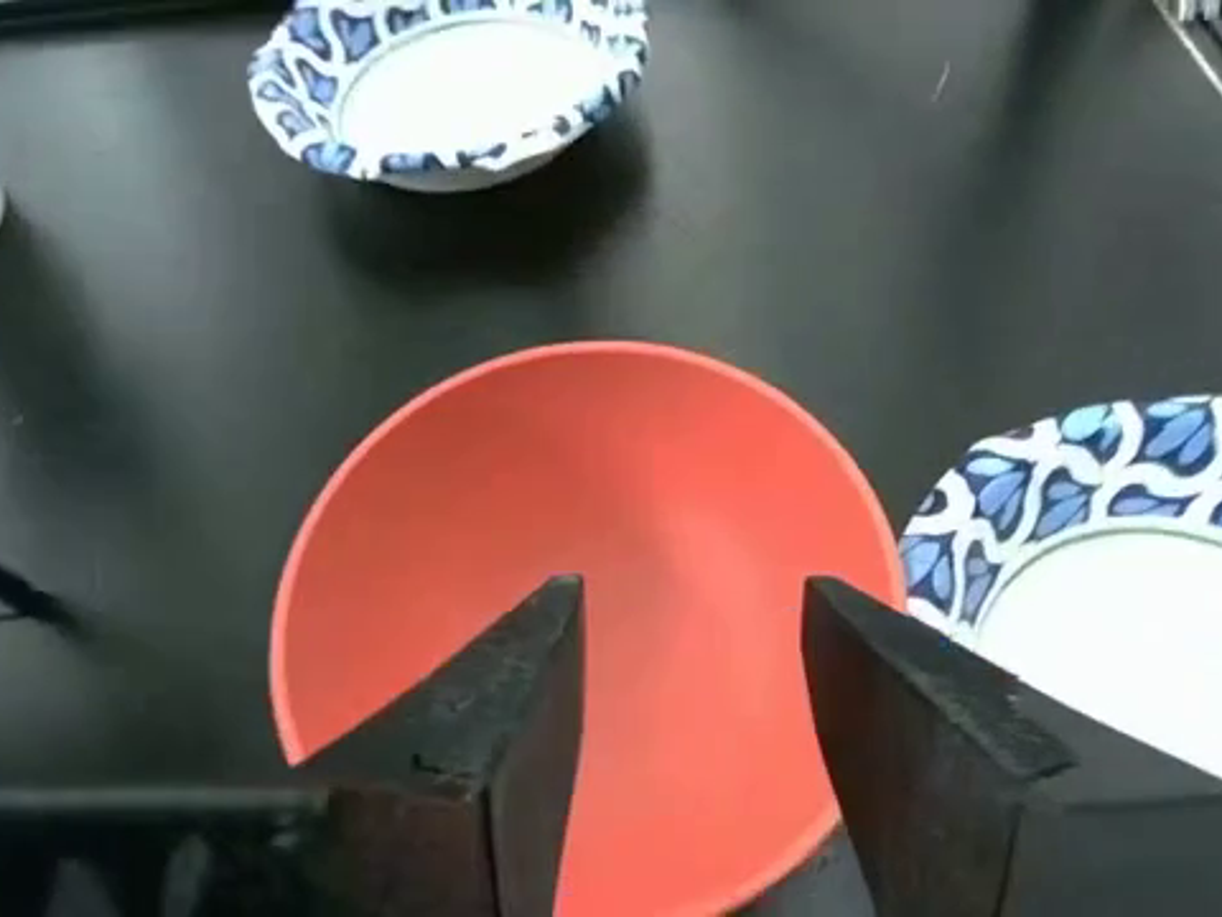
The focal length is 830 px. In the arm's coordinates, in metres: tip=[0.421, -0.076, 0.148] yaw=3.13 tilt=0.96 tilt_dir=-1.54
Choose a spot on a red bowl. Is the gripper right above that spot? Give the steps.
Red bowl: pixel (599, 459)
Where the gripper would land: (693, 816)
Offset right in the image ≈ -0.024 m
Offset up in the image ≈ 0.102 m
Image right, in the arm's axes = (cos(yaw), sin(yaw)) = (cos(3.13), sin(3.13)) = (-1.000, 0.012)
Image up, in the arm's axes = (-sin(yaw), cos(yaw)) = (-0.012, -1.000)
Move = offset right · image right + offset up · image up = -0.024 · (-1.000, 0.012) + 0.102 · (-0.012, -1.000) = (0.023, -0.102) m
Goal = tip + move = (0.421, -0.076) + (0.023, -0.102) = (0.444, -0.178) m
Distance to move = √(0.023² + (-0.102)²) = 0.105 m
Lined up (within 0.02 m)? 0.105 ≥ 0.02, so no
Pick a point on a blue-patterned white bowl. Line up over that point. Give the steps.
Blue-patterned white bowl: pixel (418, 92)
Where the gripper would land: (693, 816)
Offset right in the image ≈ -0.122 m
Offset up in the image ≈ 0.345 m
Image right, in the arm's axes = (cos(yaw), sin(yaw)) = (cos(3.13), sin(3.13)) = (-1.000, 0.012)
Image up, in the arm's axes = (-sin(yaw), cos(yaw)) = (-0.012, -1.000)
Move = offset right · image right + offset up · image up = -0.122 · (-1.000, 0.012) + 0.345 · (-0.012, -1.000) = (0.118, -0.346) m
Goal = tip + move = (0.421, -0.076) + (0.118, -0.346) = (0.539, -0.422) m
Distance to move = √(0.118² + (-0.346)²) = 0.366 m
Lined up to begin with (within 0.02 m)? 0.366 ≥ 0.02, so no
